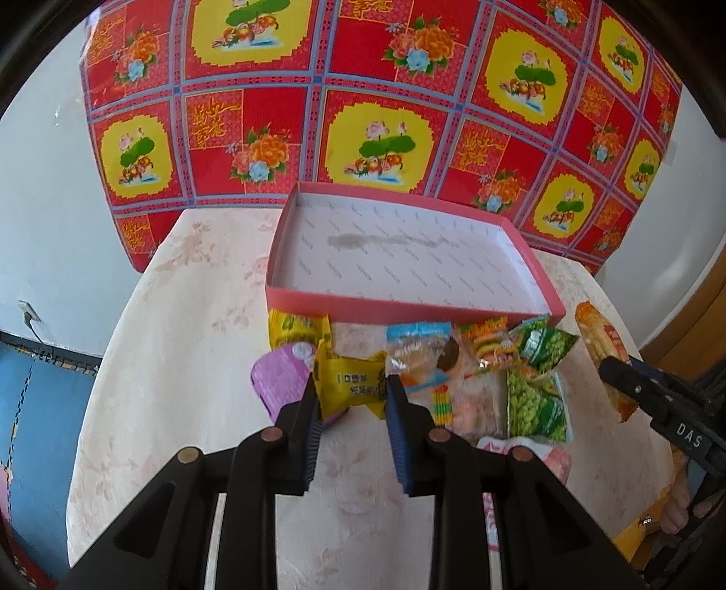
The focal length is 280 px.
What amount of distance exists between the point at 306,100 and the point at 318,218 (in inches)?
5.18

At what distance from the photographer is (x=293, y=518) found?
119 mm

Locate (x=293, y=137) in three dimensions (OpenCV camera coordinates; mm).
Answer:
(-61, -179, 245)

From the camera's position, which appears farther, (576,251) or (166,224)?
(576,251)

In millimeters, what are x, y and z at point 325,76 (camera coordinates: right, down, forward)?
(-26, -223, 195)

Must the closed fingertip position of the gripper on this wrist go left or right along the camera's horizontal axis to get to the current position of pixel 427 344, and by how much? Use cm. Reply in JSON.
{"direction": "right", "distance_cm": 5.0}

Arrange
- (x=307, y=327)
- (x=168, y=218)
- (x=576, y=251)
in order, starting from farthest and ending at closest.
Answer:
(x=576, y=251) → (x=168, y=218) → (x=307, y=327)

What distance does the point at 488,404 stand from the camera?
0.160 meters

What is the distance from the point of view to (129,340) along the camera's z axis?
6.49 inches

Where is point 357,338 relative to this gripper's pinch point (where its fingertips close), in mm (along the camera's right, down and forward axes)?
(4, -13, 74)

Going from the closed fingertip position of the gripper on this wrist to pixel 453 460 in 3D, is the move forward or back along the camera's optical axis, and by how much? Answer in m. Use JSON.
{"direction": "back", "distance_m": 0.066}

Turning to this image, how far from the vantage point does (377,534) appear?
11.9 cm

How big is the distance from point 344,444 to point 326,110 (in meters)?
0.290

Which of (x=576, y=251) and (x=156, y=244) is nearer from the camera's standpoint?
(x=156, y=244)

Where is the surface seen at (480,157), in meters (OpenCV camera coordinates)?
(0.152, -0.179, 0.267)

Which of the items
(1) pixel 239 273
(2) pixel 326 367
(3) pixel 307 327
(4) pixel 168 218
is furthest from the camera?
(4) pixel 168 218

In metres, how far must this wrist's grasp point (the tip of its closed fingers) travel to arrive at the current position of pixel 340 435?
0.050

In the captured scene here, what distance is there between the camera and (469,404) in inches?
6.27

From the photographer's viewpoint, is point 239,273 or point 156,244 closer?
point 239,273

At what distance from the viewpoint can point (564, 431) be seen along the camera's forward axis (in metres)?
0.151

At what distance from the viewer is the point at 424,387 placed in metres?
0.161

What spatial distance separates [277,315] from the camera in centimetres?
19.2

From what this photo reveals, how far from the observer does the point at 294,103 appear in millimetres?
215

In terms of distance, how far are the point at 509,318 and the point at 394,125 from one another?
0.221m

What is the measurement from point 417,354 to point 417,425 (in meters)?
0.094

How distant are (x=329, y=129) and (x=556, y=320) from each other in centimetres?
30.1

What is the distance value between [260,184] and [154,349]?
0.212 m
